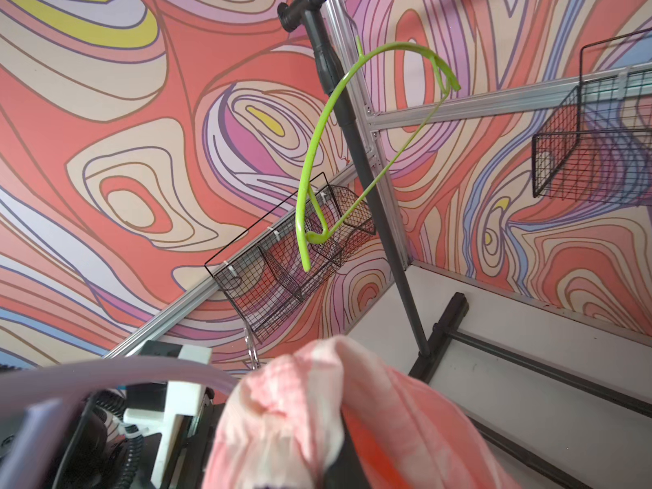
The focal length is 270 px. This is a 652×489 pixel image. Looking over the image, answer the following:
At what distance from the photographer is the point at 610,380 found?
51.9 cm

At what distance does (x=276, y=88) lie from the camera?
599mm

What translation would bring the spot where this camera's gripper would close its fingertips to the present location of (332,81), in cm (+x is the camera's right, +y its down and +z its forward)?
(1.3, -24.8, 26.1)

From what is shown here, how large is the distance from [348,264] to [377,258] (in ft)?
0.399

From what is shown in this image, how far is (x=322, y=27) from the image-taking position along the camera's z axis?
0.337 meters

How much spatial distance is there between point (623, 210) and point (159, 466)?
71.5 centimetres

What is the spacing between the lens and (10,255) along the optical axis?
39.5cm

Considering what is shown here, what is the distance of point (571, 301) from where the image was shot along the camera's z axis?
25.14 inches

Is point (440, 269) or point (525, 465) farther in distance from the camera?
point (440, 269)

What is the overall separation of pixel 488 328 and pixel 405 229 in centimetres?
35.7

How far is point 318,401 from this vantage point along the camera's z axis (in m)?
0.068

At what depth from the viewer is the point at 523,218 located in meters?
0.620

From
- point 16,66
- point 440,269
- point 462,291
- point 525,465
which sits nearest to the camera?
point 16,66

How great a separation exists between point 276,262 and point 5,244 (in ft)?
1.531

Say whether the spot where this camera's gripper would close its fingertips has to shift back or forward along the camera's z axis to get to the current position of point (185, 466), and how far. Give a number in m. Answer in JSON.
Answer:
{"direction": "forward", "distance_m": 0.096}

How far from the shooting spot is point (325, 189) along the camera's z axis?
2.280 ft

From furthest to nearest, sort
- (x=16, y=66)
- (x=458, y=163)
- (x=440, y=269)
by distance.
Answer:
(x=440, y=269) > (x=458, y=163) > (x=16, y=66)

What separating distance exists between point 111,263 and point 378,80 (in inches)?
27.13

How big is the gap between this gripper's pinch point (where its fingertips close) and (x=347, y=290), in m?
0.774

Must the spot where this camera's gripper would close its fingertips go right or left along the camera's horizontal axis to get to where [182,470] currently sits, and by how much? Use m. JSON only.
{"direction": "left", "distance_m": 0.097}

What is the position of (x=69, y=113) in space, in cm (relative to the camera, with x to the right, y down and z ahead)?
(-40.4, -19.2, 40.6)

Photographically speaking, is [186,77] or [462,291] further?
[462,291]

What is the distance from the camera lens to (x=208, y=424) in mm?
217

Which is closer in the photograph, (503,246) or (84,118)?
(84,118)

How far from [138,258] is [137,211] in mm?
83

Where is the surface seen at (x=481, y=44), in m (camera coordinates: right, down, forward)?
(0.272, -0.327, 0.497)

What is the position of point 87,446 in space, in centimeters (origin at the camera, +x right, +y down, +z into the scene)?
(-17.3, 13.7, 18.8)
